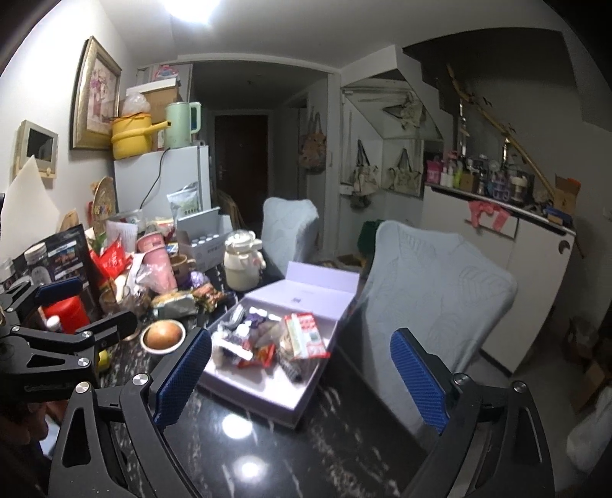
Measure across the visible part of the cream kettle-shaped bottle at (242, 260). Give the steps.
Real size: about 11.2 cm
Edge pixels: (223, 263), (262, 257)
Size in the image = sqrt((262 - 223)^2 + (263 - 257)^2) = 39 px
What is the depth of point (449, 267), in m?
0.51
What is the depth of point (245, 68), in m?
1.55
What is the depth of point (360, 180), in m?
2.06
